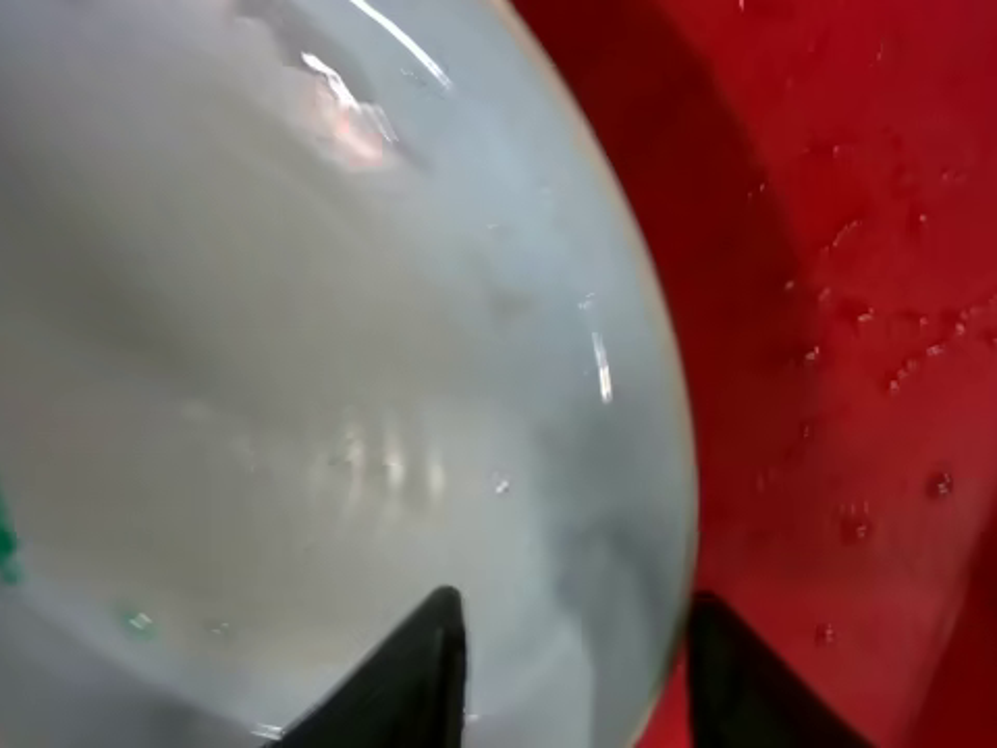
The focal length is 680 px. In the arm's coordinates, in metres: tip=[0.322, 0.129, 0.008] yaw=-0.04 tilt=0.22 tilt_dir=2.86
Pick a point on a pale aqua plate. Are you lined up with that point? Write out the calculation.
Pale aqua plate: at (293, 375)
Going straight down, the gripper lands at: (592, 559)
Offset right in the picture ~ -0.051 m
Offset up in the picture ~ 0.026 m
Picture right, in the arm's axes = (cos(yaw), sin(yaw)) = (cos(-0.04), sin(-0.04)) = (0.999, -0.040)
Picture up, in the arm's axes = (-sin(yaw), cos(yaw)) = (0.040, 0.999)
Move = offset right * picture right + offset up * picture up = -0.051 * (0.999, -0.040) + 0.026 * (0.040, 0.999) = (-0.050, 0.028) m
New position = tip + move = (0.322, 0.129) + (-0.050, 0.028) = (0.272, 0.157) m
Length of the move = sqrt((-0.050)**2 + 0.028**2) = 0.057 m
Lined up (within 0.02 m)? 0.057 >= 0.02, so no
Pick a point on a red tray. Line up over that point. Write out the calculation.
Red tray: at (914, 312)
Going straight down, the gripper lands at: (592, 559)
Offset right in the picture ~ 0.040 m
Offset up in the picture ~ 0.044 m
Picture right, in the arm's axes = (cos(yaw), sin(yaw)) = (cos(-0.04), sin(-0.04)) = (0.999, -0.040)
Picture up, in the arm's axes = (-sin(yaw), cos(yaw)) = (0.040, 0.999)
Move = offset right * picture right + offset up * picture up = 0.040 * (0.999, -0.040) + 0.044 * (0.040, 0.999) = (0.042, 0.042) m
New position = tip + move = (0.322, 0.129) + (0.042, 0.042) = (0.364, 0.171) m
Length of the move = sqrt(0.042**2 + 0.042**2) = 0.059 m
Lined up before the move (within 0.02 m)? 0.059 >= 0.02, so no
